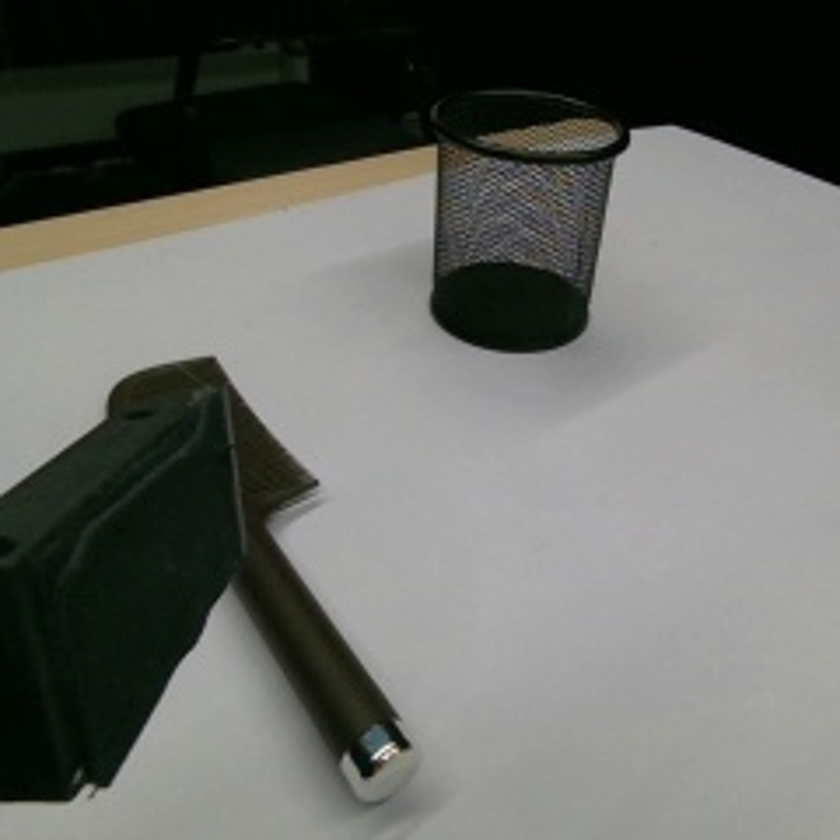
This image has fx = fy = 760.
Compare the depth of the handle near x=348, y=708 and the cup near x=519, y=201. Which is farther?
(A) the handle
(B) the cup
B

Does the cup near x=519, y=201 have a width larger than 3.1 cm?
(A) Yes
(B) No
A

The cup near x=519, y=201: how long?
(A) 31 cm
(B) 20 cm
(C) 8 cm
(D) 13 cm
D

